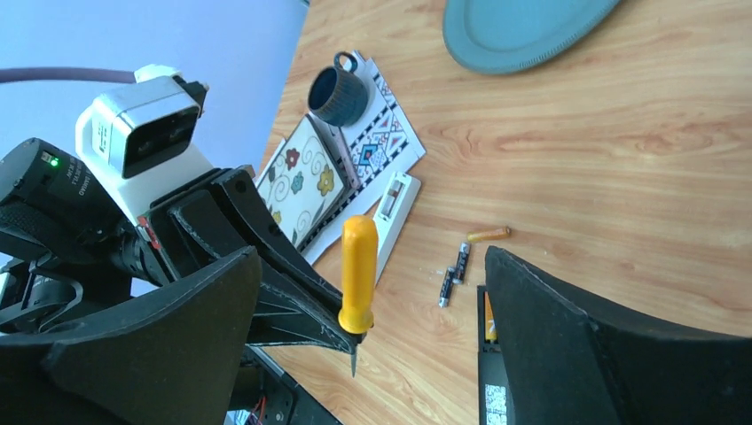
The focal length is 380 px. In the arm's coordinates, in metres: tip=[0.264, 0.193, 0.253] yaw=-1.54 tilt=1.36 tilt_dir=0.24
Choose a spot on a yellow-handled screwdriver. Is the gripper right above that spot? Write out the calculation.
Yellow-handled screwdriver: at (358, 229)
Going straight down, the gripper lands at: (578, 314)
Offset right in the picture ≈ -0.009 m
Offset up in the picture ≈ 0.015 m
Picture right, in the arm's axes = (cos(yaw), sin(yaw)) = (cos(-1.54), sin(-1.54)) = (0.031, -1.000)
Picture up, in the arm's axes = (-sin(yaw), cos(yaw)) = (1.000, 0.031)
Move = offset right * picture right + offset up * picture up = -0.009 * (0.031, -1.000) + 0.015 * (1.000, 0.031) = (0.015, 0.009) m
Target = tip + move = (0.264, 0.193) + (0.015, 0.009) = (0.279, 0.202) m
Length of the move = sqrt(0.015^2 + 0.009^2) = 0.017 m
Lined up (within 0.02 m)? 0.017 < 0.02, so yes
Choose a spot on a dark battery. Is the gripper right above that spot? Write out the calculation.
Dark battery: at (463, 256)
Going straight down, the gripper lands at: (578, 314)
Offset right in the picture ≈ -0.095 m
Offset up in the picture ≈ 0.067 m
Picture right, in the arm's axes = (cos(yaw), sin(yaw)) = (cos(-1.54), sin(-1.54)) = (0.031, -1.000)
Picture up, in the arm's axes = (-sin(yaw), cos(yaw)) = (1.000, 0.031)
Move = offset right * picture right + offset up * picture up = -0.095 * (0.031, -1.000) + 0.067 * (1.000, 0.031) = (0.064, 0.097) m
Target = tip + move = (0.264, 0.193) + (0.064, 0.097) = (0.328, 0.290) m
Length of the move = sqrt(0.064^2 + 0.097^2) = 0.116 m
Lined up (within 0.02 m)? 0.116 >= 0.02, so no
